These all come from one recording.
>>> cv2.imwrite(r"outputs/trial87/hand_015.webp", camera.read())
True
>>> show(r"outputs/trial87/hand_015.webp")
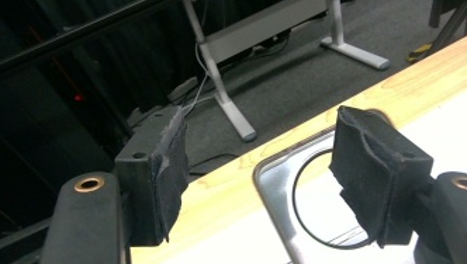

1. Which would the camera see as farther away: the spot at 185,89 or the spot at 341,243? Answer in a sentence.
It's the spot at 185,89.
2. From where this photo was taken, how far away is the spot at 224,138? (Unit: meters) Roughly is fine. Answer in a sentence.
The camera is 1.5 metres from the spot at 224,138.
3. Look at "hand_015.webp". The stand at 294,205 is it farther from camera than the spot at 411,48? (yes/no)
No.
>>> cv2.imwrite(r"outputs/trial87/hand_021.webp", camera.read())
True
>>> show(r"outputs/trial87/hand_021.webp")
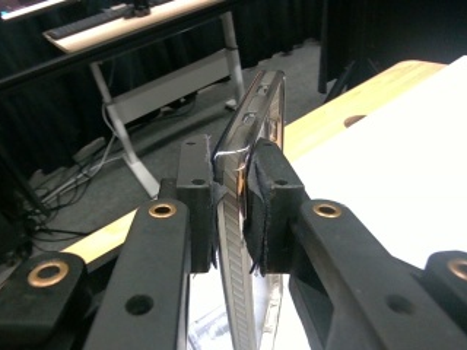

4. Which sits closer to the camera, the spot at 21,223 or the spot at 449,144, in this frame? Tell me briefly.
The spot at 449,144.
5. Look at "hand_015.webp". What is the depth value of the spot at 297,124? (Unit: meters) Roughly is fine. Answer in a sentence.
It's 1.4 metres away.
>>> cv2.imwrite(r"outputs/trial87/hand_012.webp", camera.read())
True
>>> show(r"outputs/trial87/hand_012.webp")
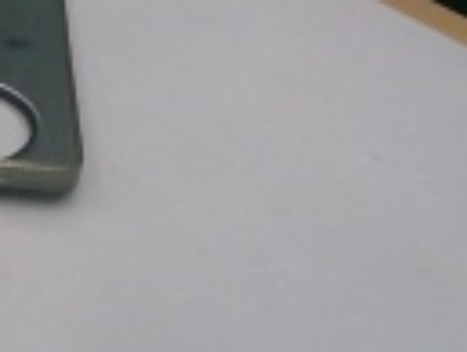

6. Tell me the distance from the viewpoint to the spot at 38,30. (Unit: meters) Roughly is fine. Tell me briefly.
0.3 metres, roughly.
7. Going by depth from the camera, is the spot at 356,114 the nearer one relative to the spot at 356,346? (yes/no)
No.
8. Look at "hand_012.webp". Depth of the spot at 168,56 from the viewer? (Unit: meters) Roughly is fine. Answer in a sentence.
The camera is 0.3 metres from the spot at 168,56.
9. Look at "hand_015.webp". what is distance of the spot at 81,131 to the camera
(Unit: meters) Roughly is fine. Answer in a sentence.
It's 1.2 metres away.
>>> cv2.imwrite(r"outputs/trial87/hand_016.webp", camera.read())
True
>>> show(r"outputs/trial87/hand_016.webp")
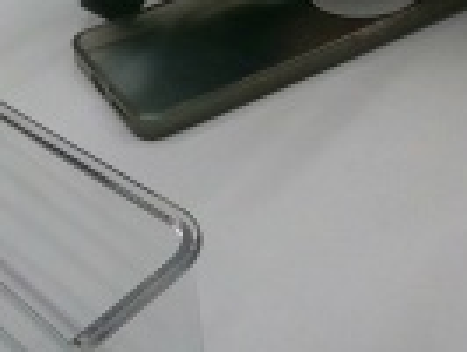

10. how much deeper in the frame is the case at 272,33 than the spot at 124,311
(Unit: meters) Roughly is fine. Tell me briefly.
Close to 0.2 metres.
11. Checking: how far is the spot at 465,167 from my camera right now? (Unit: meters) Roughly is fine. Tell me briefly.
0.3 metres or so.
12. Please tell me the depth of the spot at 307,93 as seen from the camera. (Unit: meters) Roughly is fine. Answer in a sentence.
That's 0.3 metres.
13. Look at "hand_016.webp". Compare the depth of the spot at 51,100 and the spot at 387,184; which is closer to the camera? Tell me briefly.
Closer: the spot at 387,184
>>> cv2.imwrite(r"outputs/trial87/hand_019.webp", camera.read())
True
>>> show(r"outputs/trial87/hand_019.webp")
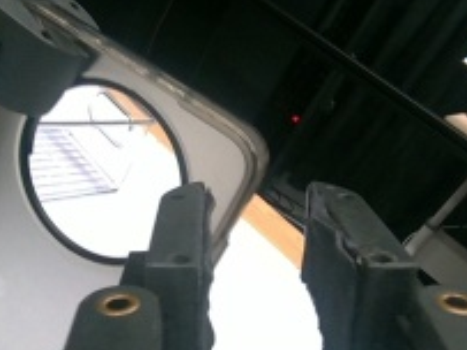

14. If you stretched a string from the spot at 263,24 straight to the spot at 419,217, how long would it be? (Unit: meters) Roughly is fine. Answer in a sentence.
It comes to 1.1 metres.
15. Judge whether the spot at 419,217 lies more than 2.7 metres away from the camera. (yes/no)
No.
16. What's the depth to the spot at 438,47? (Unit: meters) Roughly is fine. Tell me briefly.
Roughly 2.0 metres.
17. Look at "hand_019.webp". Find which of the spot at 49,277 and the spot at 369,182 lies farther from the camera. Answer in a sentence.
The spot at 369,182 is the more distant one.
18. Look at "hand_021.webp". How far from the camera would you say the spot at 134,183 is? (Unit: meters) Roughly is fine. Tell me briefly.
Maybe 1.6 metres.
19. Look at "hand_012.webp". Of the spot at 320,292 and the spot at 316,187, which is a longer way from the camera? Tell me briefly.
Looks like the spot at 316,187.
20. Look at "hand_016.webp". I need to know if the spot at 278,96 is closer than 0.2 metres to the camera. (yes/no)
No.
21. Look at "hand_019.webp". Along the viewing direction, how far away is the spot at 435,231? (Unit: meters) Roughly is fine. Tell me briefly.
Roughly 1.6 metres from the viewpoint.
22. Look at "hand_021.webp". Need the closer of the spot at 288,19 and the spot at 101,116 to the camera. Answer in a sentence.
The spot at 101,116 sits closer.
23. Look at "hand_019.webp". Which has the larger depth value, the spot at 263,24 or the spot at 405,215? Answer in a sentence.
It's the spot at 405,215.
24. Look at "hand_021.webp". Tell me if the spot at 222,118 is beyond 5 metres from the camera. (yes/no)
No.
